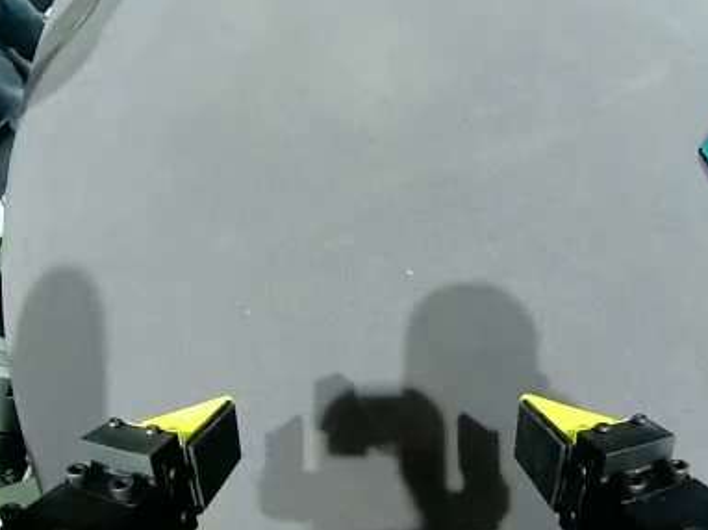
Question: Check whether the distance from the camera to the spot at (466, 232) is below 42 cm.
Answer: yes

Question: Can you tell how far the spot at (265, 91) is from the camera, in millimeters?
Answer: approximately 286 mm

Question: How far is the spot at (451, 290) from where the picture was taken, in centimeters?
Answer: approximately 21.8 cm

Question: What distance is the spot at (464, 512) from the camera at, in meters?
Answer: approximately 0.178 m

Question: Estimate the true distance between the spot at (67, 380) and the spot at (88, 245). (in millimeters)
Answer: approximately 109 mm

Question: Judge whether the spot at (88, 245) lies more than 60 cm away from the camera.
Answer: no

